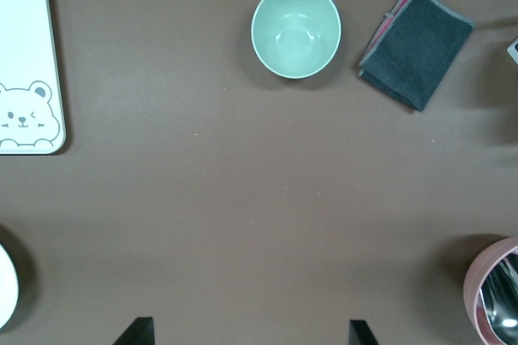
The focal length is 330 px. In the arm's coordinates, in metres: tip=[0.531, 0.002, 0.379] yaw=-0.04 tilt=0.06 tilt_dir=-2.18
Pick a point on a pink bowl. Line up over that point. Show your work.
Pink bowl: pixel (490, 257)
Spot straight below the gripper: (274, 204)
Error right in the image ≈ 0.314 m
Error up in the image ≈ -0.067 m
Image right, in the arm's axes = (cos(yaw), sin(yaw)) = (cos(-0.04), sin(-0.04)) = (0.999, -0.040)
Image up, in the arm's axes = (-sin(yaw), cos(yaw)) = (0.040, 0.999)
Move = error right × image right + error up × image up = 0.314 × (0.999, -0.040) + (-0.067) × (0.040, 0.999) = (0.311, -0.079) m
Target = tip + move = (0.531, 0.002) + (0.311, -0.079) = (0.842, -0.077) m
Distance to move = √(0.311² + (-0.079)²) = 0.321 m
Lined up before moving (within 0.02 m)? 0.321 ≥ 0.02, so no
